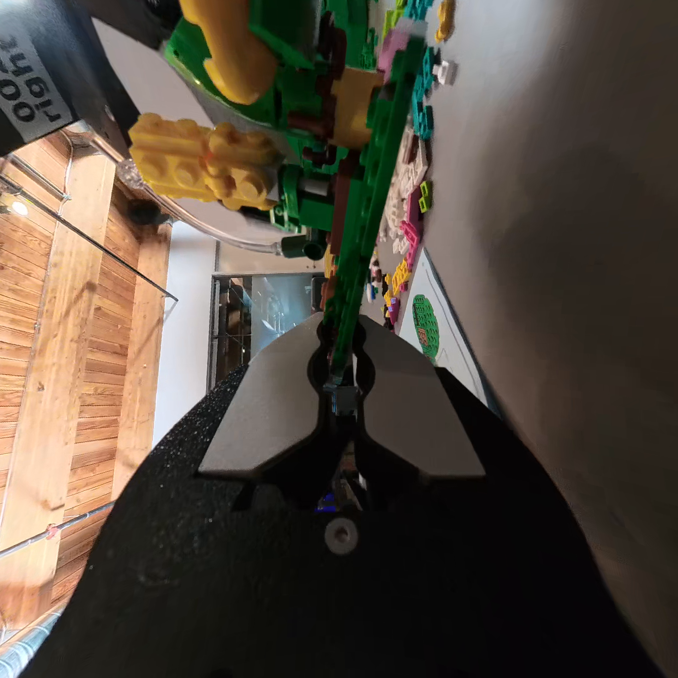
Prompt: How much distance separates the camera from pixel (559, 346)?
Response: Approximately 8 cm

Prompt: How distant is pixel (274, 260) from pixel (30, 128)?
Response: Approximately 450 cm

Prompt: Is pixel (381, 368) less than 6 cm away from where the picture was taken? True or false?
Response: False

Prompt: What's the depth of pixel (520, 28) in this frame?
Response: Approximately 9 cm

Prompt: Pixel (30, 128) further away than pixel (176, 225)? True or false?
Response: False

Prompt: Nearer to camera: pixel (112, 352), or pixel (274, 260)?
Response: Pixel (112, 352)

